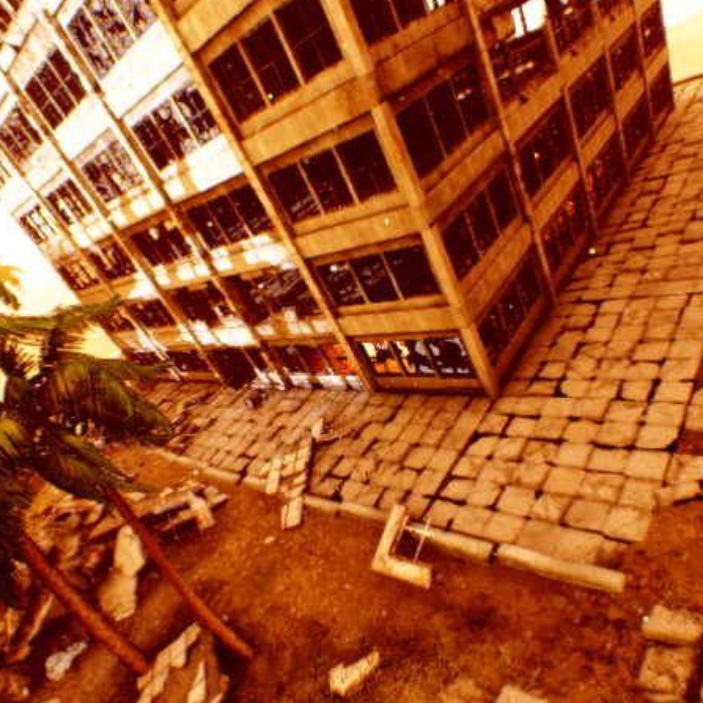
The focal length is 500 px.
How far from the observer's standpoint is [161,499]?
58.5ft

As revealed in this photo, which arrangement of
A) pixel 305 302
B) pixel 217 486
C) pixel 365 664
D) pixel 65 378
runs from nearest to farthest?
1. pixel 65 378
2. pixel 365 664
3. pixel 217 486
4. pixel 305 302

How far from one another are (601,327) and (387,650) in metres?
11.5

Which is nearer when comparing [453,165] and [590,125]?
[453,165]

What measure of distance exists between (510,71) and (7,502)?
56.6 feet

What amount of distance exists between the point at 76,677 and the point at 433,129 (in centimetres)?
1728

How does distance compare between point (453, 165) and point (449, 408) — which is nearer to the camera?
point (453, 165)

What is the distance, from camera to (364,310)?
1642cm

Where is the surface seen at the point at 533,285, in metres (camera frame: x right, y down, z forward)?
(6.35, -2.23, 17.69)

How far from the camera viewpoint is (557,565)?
979 cm

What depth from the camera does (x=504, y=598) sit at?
10047mm

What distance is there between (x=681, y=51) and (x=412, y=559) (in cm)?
5179

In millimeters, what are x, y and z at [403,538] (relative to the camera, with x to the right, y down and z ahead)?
(1318, 4796, 12448)

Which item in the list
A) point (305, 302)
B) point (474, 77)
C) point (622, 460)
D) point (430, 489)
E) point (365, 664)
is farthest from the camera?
point (305, 302)

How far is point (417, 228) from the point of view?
13090 millimetres

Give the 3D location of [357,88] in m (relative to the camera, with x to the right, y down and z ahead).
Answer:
(0.14, -5.79, 11.72)

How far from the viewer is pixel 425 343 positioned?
1581cm

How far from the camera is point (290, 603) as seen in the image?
1205 centimetres

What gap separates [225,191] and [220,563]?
11.6 metres

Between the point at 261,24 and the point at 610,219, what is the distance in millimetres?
16207

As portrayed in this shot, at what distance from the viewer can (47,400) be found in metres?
8.23

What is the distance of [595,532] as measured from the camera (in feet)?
33.4

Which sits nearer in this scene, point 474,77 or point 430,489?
point 430,489
